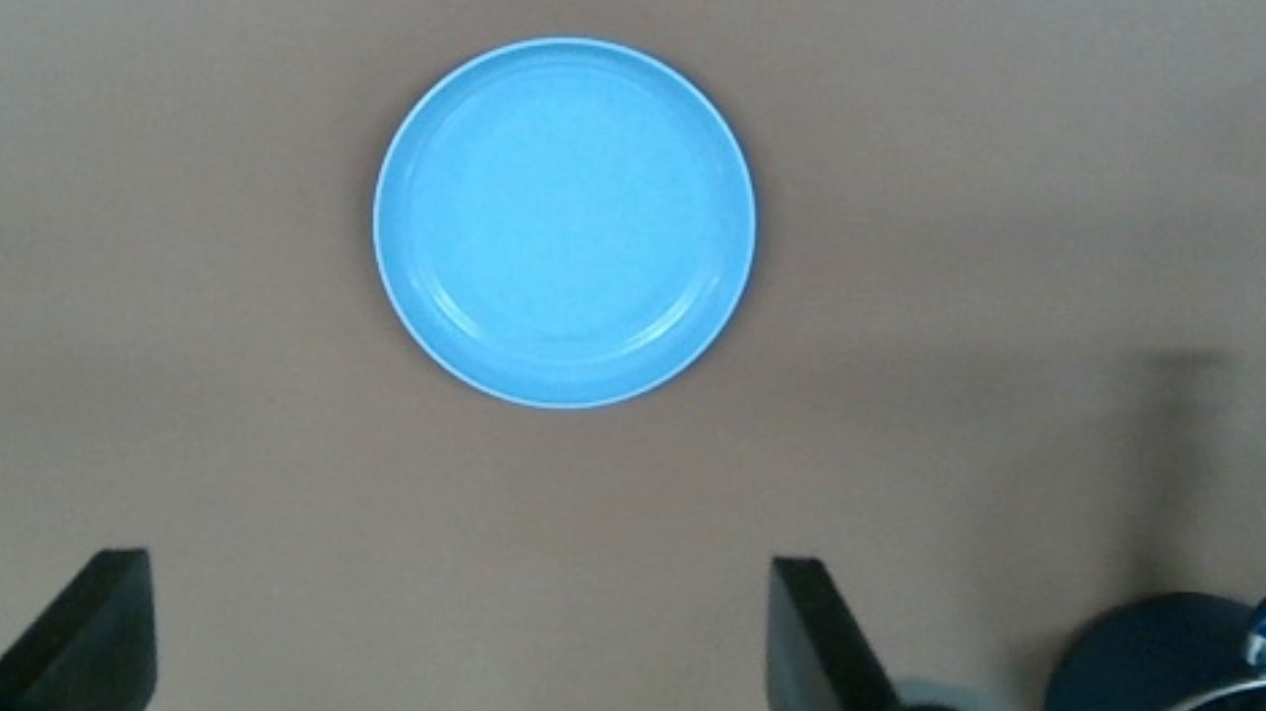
| the blue plate at column 566, row 198 width (real) | 200 mm |
| the blue plate at column 566, row 198 camera distance | 561 mm |
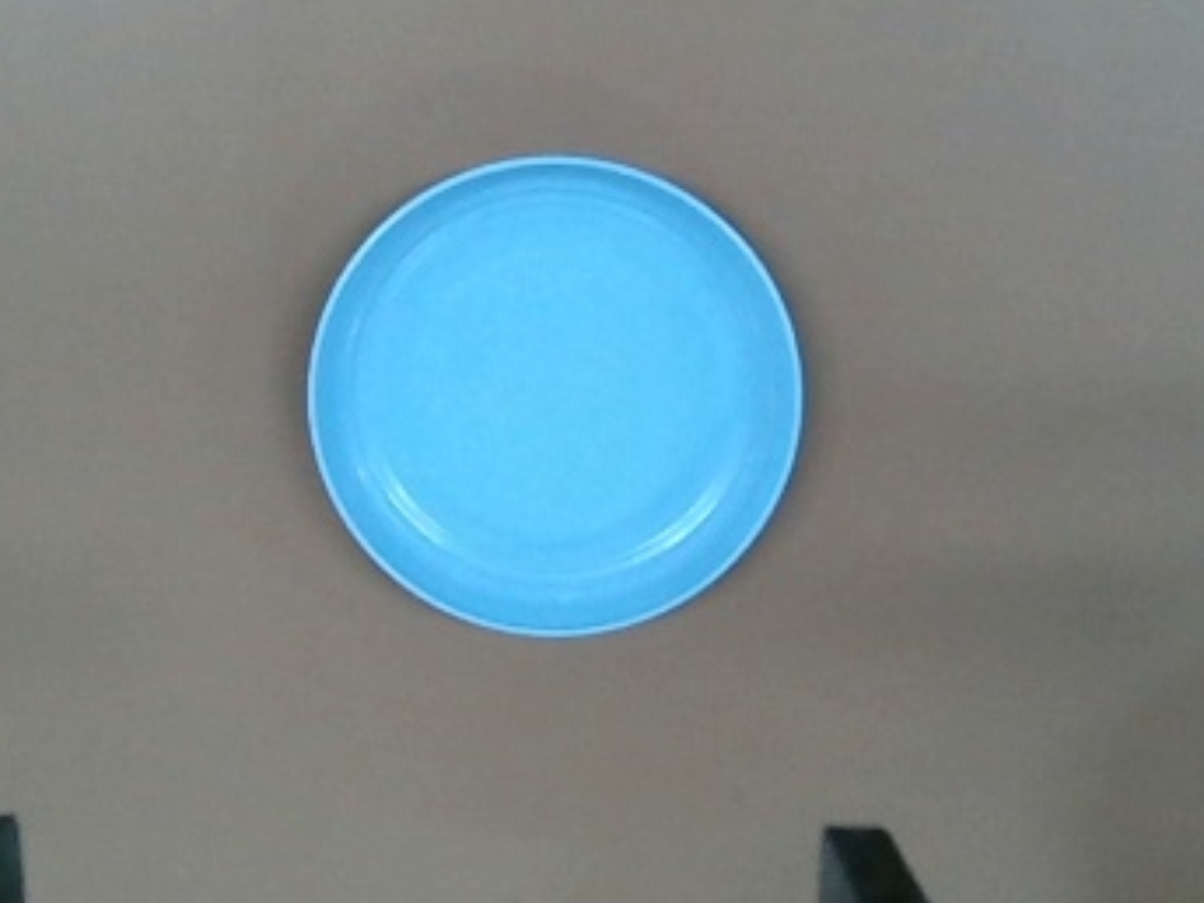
| the blue plate at column 558, row 369 camera distance | 562 mm |
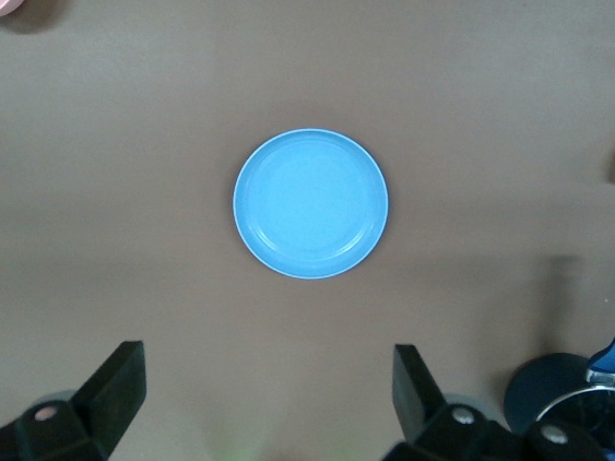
| the blue handle at column 610, row 362 camera distance | 519 mm |
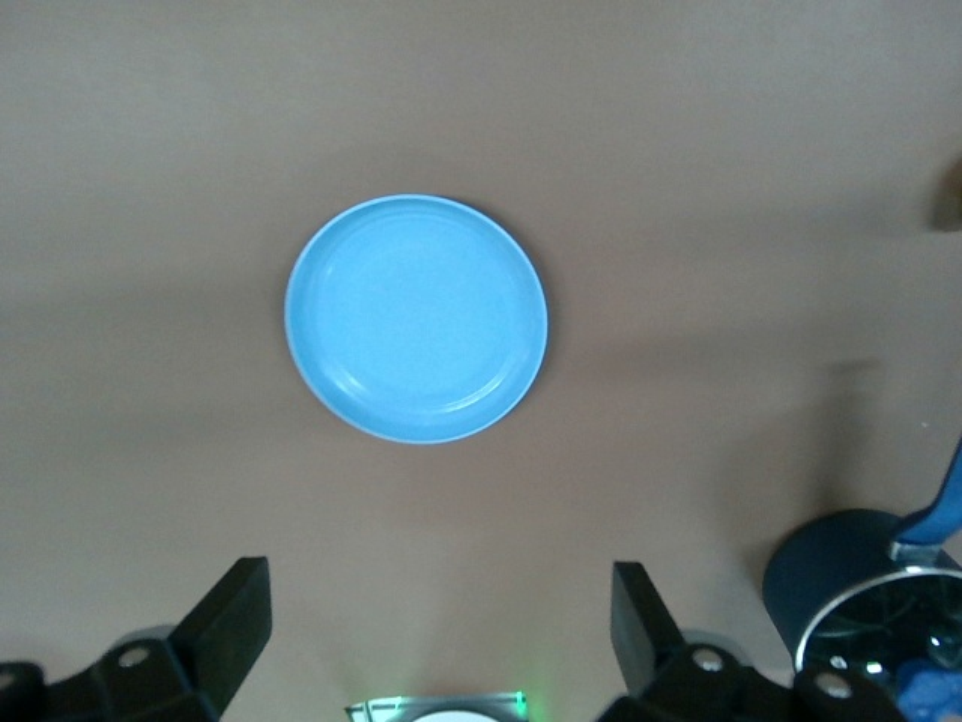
| the blue plate at column 415, row 312 camera distance | 456 mm |
